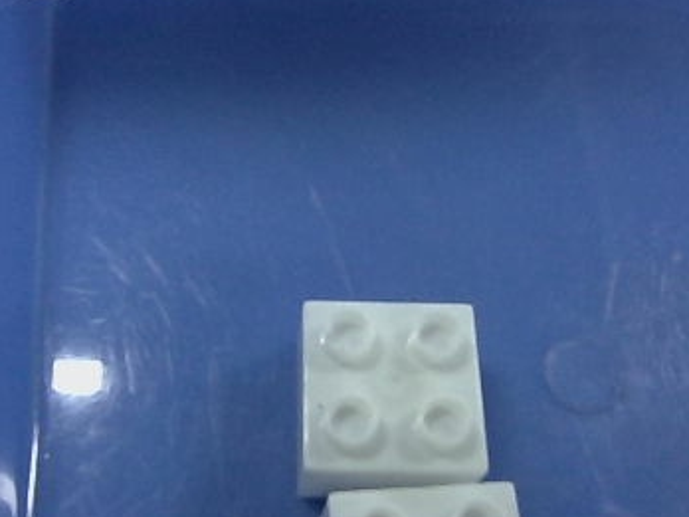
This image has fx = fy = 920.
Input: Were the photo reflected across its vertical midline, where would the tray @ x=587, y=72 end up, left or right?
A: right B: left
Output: B
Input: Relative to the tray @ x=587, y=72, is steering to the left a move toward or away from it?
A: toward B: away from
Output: B
